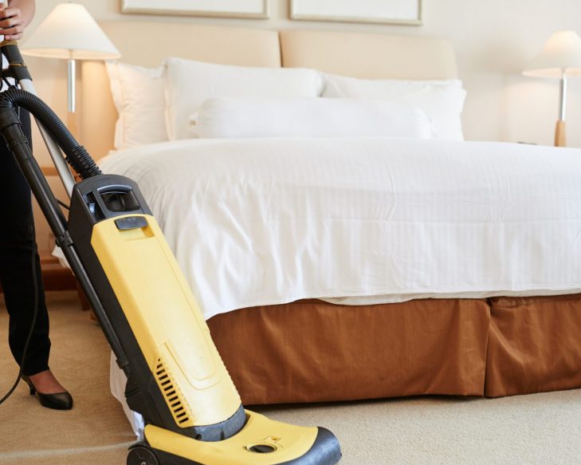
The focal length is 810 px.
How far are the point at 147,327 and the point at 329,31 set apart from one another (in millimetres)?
2753

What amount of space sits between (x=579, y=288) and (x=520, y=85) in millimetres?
2470

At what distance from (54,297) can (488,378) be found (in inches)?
88.7

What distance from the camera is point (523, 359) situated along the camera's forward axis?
2.06 metres

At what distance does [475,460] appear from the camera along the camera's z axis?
1612mm

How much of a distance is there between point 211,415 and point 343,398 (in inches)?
23.3

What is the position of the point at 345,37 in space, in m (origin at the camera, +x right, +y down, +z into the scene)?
(0.26, -0.93, 3.87)

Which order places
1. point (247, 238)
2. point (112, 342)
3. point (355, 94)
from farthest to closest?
point (355, 94), point (247, 238), point (112, 342)

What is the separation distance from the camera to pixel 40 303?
6.59 feet

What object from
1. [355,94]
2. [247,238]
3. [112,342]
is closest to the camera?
[112,342]

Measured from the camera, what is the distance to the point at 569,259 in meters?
2.02

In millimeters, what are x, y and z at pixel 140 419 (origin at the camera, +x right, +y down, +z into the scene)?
(-306, 383, 1660)

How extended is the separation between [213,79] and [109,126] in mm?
614

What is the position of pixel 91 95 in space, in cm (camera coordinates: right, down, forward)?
(-88, -61, 363)

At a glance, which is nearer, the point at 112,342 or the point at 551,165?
the point at 112,342

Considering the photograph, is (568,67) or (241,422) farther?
(568,67)

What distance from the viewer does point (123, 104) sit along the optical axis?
3523mm

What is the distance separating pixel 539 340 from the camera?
2.07 meters

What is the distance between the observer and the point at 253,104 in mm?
2885

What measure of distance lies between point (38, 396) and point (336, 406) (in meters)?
0.74

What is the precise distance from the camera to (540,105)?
171 inches

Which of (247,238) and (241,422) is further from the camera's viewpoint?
(247,238)

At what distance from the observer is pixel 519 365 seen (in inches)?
80.9
